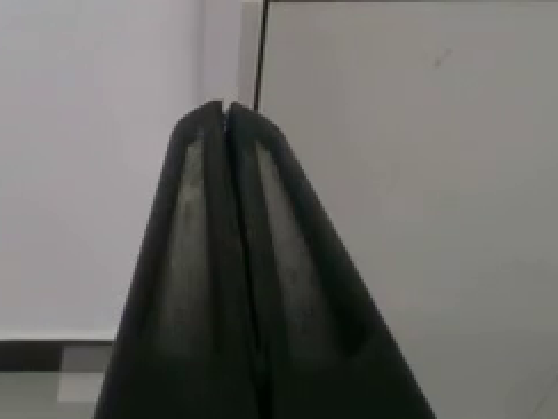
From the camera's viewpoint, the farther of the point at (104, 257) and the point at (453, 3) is the point at (104, 257).
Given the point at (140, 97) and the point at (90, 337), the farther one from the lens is the point at (90, 337).
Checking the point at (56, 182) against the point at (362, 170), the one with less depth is the point at (362, 170).
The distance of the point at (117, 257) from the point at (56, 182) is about 14.1 centimetres.
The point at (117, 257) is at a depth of 91.4 centimetres.
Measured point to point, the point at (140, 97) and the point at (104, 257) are 25.8 centimetres apart.
